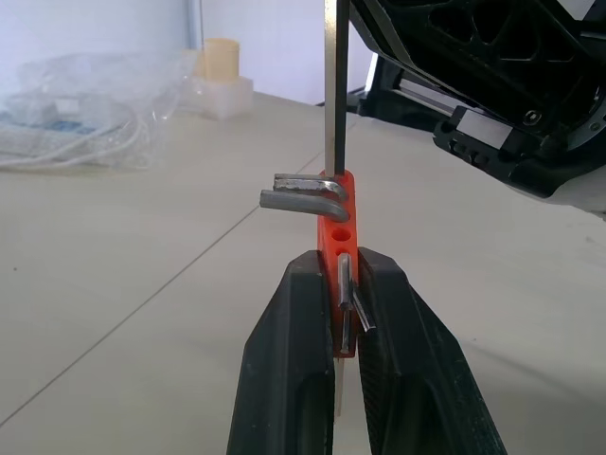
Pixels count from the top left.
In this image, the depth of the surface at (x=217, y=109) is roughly 64 centimeters.
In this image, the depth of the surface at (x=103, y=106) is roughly 51 centimeters.
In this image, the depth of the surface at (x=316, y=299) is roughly 7 centimeters.
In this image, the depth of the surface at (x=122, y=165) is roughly 46 centimeters.
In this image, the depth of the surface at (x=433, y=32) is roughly 7 centimeters.
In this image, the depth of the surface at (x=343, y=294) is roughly 8 centimeters.
